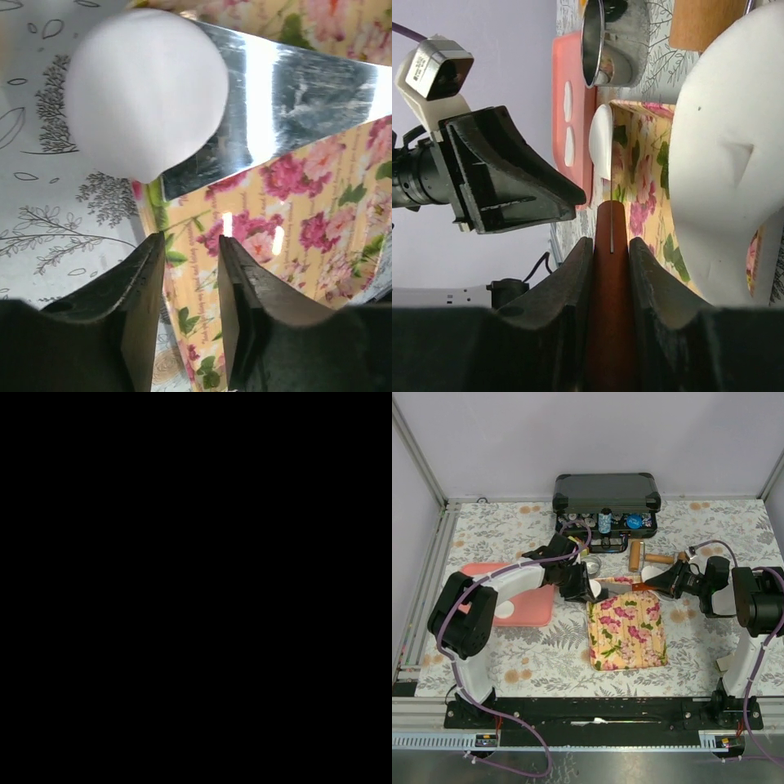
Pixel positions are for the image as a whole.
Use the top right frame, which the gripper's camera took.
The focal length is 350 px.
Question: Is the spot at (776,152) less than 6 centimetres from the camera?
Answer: nope

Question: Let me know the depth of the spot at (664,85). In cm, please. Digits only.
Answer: 22.9

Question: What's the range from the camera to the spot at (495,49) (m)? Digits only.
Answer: 0.779

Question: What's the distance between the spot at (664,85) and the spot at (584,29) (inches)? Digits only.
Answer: 4.4

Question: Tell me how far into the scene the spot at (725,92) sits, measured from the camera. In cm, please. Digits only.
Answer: 11.9

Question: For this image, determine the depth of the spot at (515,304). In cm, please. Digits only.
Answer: 7.8

